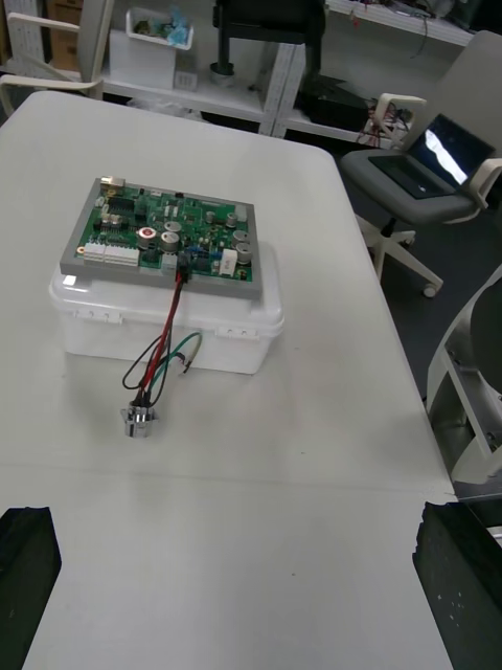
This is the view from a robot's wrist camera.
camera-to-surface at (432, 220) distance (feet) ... 5.1
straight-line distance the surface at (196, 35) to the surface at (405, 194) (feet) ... 6.4
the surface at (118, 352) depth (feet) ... 1.5
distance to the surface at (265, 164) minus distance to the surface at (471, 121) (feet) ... -2.3
